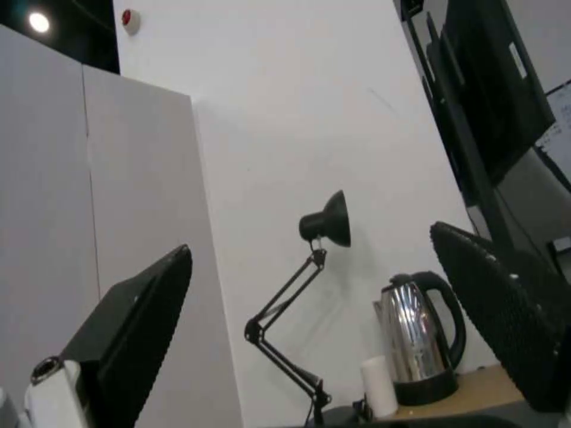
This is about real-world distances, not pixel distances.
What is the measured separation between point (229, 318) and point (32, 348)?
58.5cm

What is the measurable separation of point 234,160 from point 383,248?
63.1 centimetres

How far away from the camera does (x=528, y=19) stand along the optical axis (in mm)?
2463

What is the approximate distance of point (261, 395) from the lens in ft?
3.332

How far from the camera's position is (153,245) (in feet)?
3.107

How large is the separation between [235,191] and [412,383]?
78.2 centimetres

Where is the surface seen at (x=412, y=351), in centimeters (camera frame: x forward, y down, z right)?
(71.7, 25.3, 31.5)

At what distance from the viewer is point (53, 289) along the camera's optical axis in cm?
70.7

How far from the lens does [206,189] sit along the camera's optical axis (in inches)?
47.50

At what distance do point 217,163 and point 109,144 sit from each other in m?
0.398

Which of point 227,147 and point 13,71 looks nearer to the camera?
point 13,71

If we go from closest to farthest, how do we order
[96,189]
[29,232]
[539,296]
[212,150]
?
[539,296] → [29,232] → [96,189] → [212,150]

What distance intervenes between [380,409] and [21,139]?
41.47 inches

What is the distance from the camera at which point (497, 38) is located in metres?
0.817

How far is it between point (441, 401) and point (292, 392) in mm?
477

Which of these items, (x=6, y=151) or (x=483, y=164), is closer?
(x=6, y=151)

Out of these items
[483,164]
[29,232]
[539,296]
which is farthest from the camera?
[483,164]

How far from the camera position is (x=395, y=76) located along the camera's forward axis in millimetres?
954

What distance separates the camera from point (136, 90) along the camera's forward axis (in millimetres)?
1073

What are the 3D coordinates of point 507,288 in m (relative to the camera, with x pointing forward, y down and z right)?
(0.085, 0.016, 0.065)

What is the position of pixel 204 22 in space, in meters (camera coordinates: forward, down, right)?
(1.316, -0.665, -0.375)

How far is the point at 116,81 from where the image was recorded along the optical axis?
1.016m
